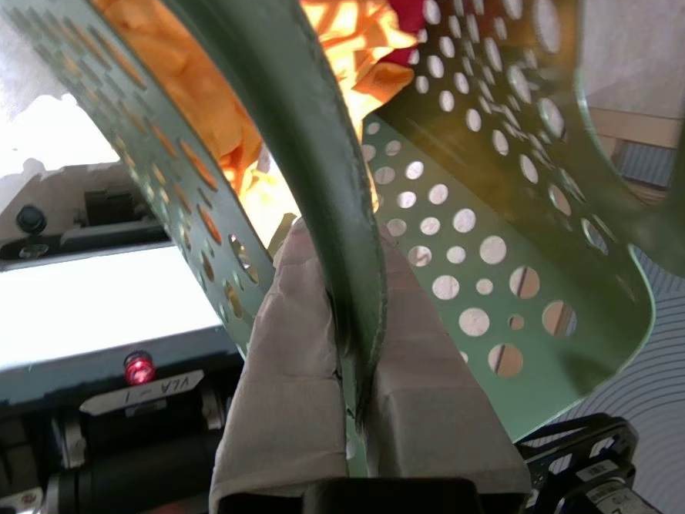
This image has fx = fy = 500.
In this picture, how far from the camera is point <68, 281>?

That's 40.9 cm.

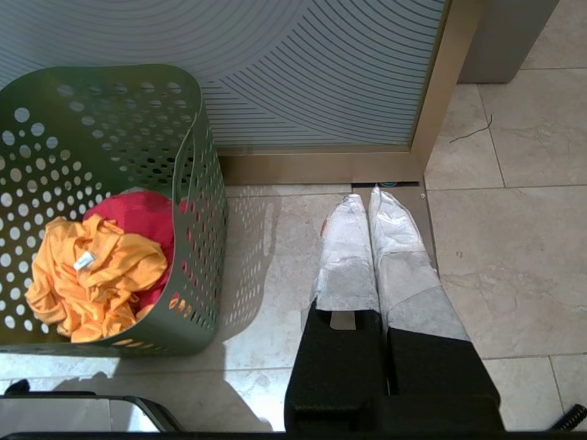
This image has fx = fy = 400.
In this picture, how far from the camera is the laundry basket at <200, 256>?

That's 55.3 cm.

